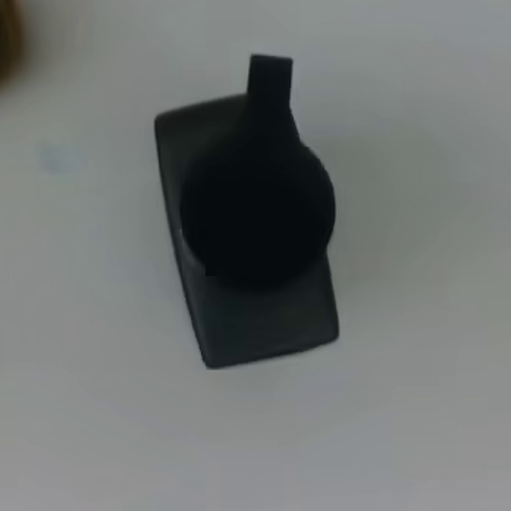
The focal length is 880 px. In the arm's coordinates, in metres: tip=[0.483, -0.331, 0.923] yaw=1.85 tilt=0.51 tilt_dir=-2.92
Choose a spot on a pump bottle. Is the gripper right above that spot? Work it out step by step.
Pump bottle: pixel (243, 232)
Where the gripper would land: (211, 339)
Gap right in the image ≈ 0.005 m
Gap up in the image ≈ 0.025 m
Image right, in the arm's axes = (cos(yaw), sin(yaw)) = (cos(1.85), sin(1.85)) = (-0.276, 0.961)
Image up, in the arm's axes = (-sin(yaw), cos(yaw)) = (-0.961, -0.276)
Move = gap right * image right + gap up * image up = 0.005 * (-0.276, 0.961) + 0.025 * (-0.961, -0.276) = (-0.025, -0.002) m
New position = tip + move = (0.483, -0.331) + (-0.025, -0.002) = (0.458, -0.333) m
Distance to move = sqrt((-0.025)^2 + (-0.002)^2) = 0.025 m
Lined up (within 0.02 m)? 0.025 >= 0.02, so no
